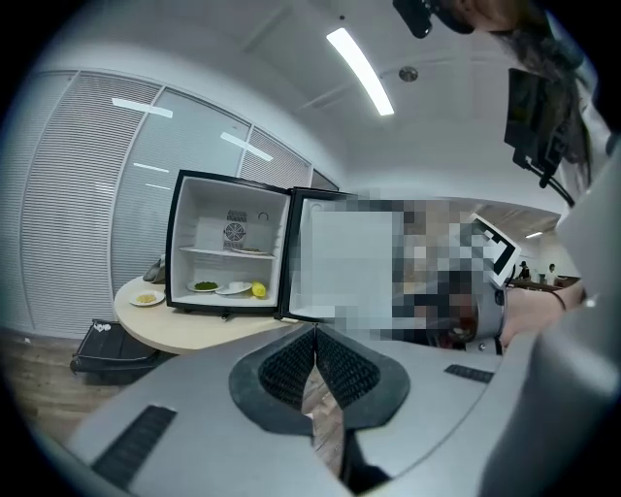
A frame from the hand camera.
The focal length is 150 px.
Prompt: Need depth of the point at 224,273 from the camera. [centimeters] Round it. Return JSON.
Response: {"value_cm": 63}

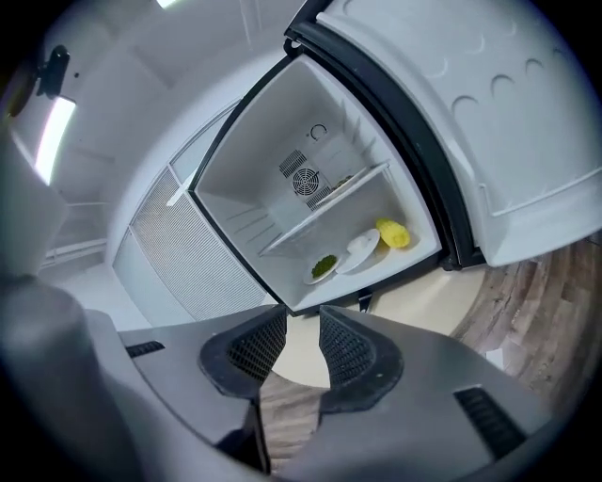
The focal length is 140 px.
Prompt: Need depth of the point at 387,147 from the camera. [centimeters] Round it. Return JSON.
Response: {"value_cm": 17}

